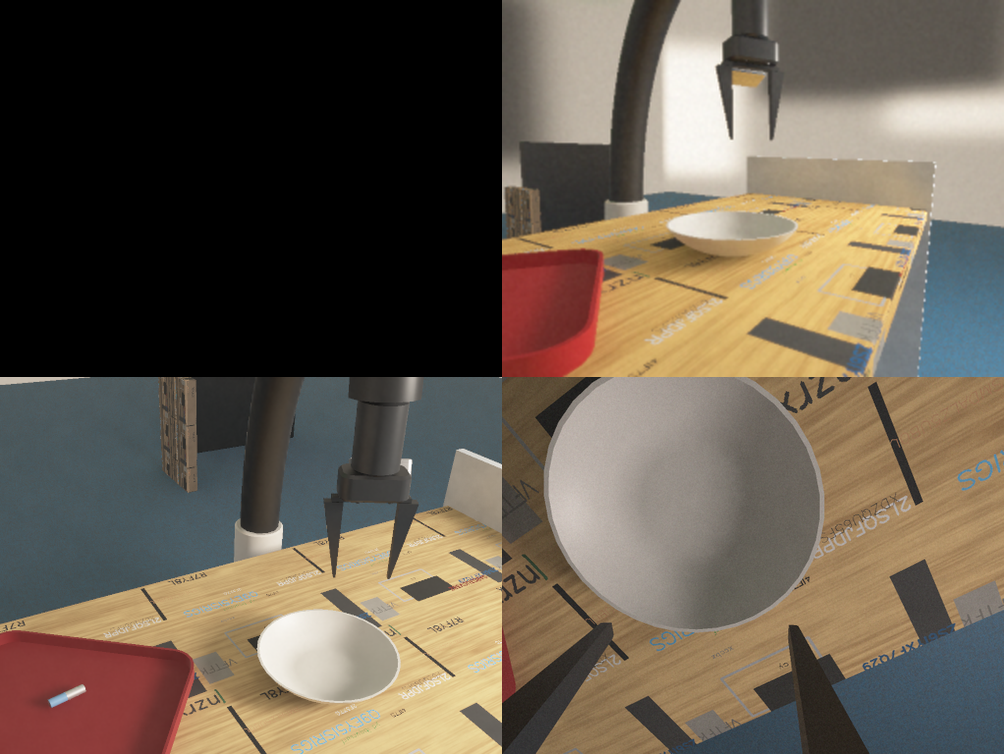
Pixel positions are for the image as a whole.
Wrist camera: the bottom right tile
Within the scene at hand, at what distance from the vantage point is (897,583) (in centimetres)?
27.8

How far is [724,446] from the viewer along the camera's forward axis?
0.228 m

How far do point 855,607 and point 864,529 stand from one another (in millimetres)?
71

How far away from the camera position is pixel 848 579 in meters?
0.277

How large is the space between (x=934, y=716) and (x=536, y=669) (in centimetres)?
146.7

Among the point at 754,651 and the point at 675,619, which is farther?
the point at 754,651

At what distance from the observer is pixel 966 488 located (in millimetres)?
245

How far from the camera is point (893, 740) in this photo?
137.8 cm

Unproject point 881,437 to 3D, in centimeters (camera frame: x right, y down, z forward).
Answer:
(9.1, -9.0, 23.0)

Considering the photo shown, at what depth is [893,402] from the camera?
0.221 m

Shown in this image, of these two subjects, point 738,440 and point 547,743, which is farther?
point 547,743

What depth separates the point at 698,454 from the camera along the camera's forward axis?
0.755ft

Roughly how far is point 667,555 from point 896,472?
184 millimetres

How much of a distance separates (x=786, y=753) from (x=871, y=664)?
4.276 ft

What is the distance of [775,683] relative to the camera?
32.3cm

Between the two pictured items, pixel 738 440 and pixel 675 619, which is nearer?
pixel 738 440

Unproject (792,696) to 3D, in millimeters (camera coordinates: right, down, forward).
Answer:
(40, 133, 331)
